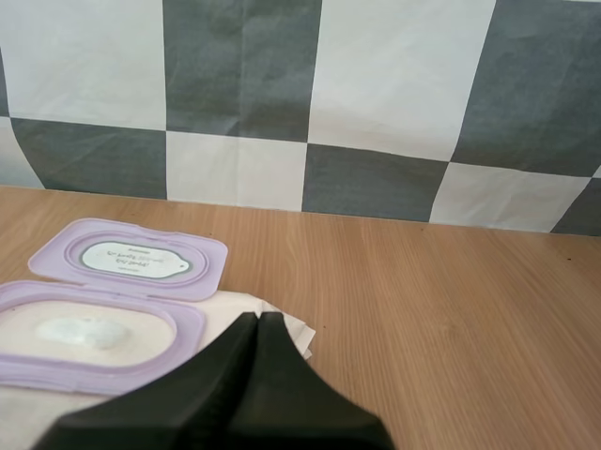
Input: So how long's the white wipe located at column 86, row 332 (mm)? Roughly is fine.
Output: Roughly 42 millimeters
Input: What's the depth to the lid located at column 119, row 257 (mm)? Roughly is fine.
Output: Roughly 236 millimeters
Input: Work out how far the lid located at column 119, row 257 is from the white wipe located at column 86, row 332. Give it in mm. Roughly is fine.
Output: Roughly 71 millimeters
Input: Could you estimate how far the white wipe located at column 86, row 332 is from the camera (mm)? Roughly is fine.
Output: Roughly 174 millimeters
